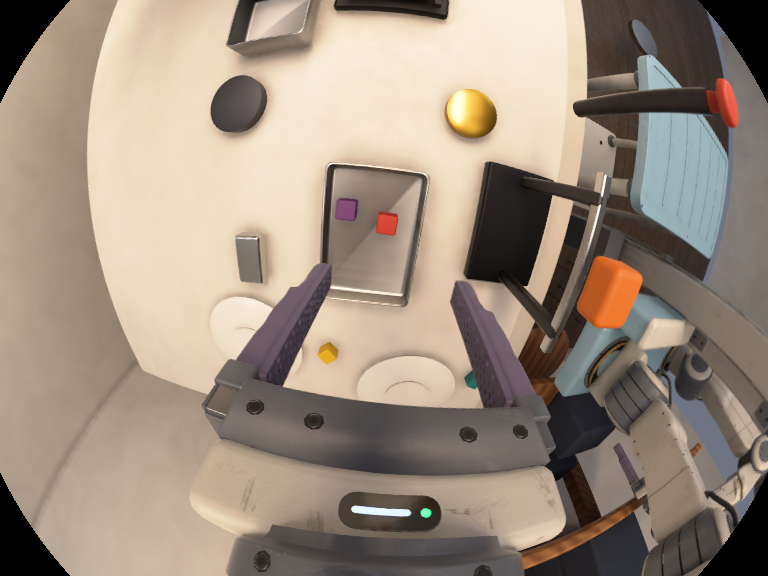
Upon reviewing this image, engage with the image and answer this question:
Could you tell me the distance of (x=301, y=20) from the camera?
0.770ft

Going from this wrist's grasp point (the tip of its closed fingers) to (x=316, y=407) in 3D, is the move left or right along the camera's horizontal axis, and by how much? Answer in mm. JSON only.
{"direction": "left", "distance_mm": 22}

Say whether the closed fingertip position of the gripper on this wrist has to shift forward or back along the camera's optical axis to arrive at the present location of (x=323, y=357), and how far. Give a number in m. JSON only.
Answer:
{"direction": "forward", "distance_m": 0.321}

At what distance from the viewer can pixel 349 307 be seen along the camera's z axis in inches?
18.56

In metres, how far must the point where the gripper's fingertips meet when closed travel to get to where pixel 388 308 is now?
0.307

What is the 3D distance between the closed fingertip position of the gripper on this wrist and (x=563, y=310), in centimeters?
21.0

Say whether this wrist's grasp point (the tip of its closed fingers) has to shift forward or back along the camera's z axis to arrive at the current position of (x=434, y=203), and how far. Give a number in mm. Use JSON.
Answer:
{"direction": "forward", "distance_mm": 218}

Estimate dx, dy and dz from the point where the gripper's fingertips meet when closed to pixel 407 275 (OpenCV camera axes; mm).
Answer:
(34, -18, 268)

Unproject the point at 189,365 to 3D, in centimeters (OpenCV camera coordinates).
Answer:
(-55.8, 22.2, 56.5)

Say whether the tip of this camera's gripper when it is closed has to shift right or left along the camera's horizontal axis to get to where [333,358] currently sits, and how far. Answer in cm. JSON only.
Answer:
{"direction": "left", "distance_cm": 10.6}

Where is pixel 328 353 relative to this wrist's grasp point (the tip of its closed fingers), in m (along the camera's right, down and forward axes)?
(-0.114, 0.131, 0.316)

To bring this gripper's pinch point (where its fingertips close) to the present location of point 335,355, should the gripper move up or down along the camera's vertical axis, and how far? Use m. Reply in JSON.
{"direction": "down", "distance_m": 0.138}

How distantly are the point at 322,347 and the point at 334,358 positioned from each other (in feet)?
0.115

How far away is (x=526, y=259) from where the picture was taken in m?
0.400

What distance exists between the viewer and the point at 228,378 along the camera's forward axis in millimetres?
66

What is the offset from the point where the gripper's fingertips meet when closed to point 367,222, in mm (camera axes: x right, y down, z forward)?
(-32, -101, 229)

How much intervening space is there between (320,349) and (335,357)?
1.43 inches

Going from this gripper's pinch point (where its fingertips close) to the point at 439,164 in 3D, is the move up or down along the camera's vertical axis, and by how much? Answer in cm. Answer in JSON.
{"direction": "up", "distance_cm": 18.7}

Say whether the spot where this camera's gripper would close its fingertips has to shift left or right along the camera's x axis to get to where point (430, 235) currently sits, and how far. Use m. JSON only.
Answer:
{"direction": "right", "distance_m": 0.071}

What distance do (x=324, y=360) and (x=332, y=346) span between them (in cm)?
3.3
